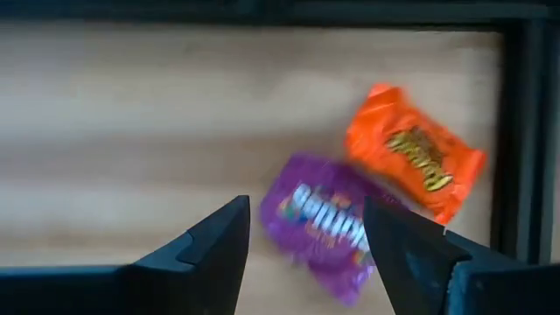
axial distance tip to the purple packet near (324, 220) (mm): 52
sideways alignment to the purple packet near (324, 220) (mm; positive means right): 12
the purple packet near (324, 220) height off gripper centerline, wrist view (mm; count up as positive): -39
